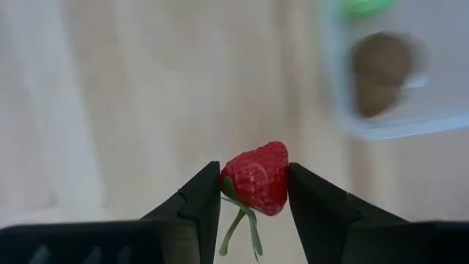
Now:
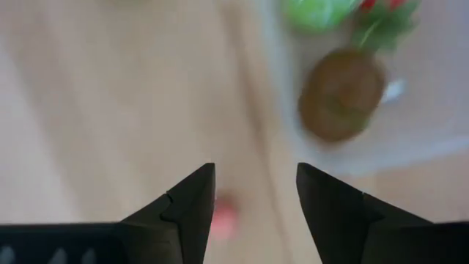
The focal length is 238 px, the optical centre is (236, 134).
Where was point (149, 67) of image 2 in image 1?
[195, 38]
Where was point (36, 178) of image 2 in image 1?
[61, 137]
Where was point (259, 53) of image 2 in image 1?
[296, 36]
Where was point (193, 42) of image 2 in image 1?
[240, 20]
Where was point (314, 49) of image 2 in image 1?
[344, 38]
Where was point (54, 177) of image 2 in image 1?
[81, 136]
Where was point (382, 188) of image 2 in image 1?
[395, 169]
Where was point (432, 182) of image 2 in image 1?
[438, 167]
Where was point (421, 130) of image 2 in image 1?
[430, 118]
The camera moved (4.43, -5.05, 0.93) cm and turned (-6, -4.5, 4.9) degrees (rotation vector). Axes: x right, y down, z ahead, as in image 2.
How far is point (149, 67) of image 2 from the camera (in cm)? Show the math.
In image 1: (195, 38)
Lens distortion: small
Without the rotation = (195, 38) rotated by (6, 4.5, -4.9) degrees = (203, 12)
Disparity in y = 12 - 67 = -55 px
Pixels from centre = 12 - 134 = -122 px
Depth = (focal length * move down - pixels from centre * move ahead) / disparity = (238 * (-5.05) - (-122) * 0.93) / (-55) = (-1201.9 - (-113.46)) / (-55) = -1088.44 / (-55) = 19.8 cm
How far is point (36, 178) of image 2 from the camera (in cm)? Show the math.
In image 1: (61, 137)
Lens distortion: small
Without the rotation = (61, 137) rotated by (6, 4.5, -4.9) degrees = (88, 126)
Disparity in x = 88 - 36 = 52 px
Pixels from centre = 88 - 236 = -148 px
Depth = (focal length * move right - pixels from centre * move ahead) / disparity = (238 * 4.43 - (-148) * 0.93) / 52 = (1054.34 - (-137.64)) / 52 = 1191.98 / 52 = 22.9 cm
